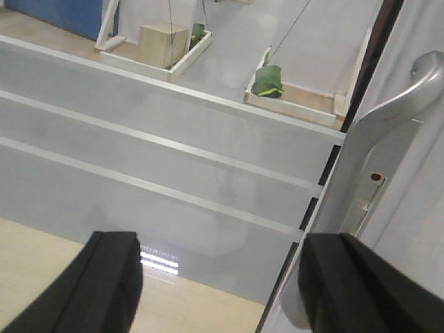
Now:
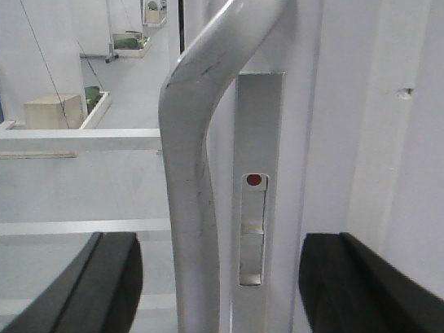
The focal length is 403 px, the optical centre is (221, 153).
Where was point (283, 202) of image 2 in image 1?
[385, 198]
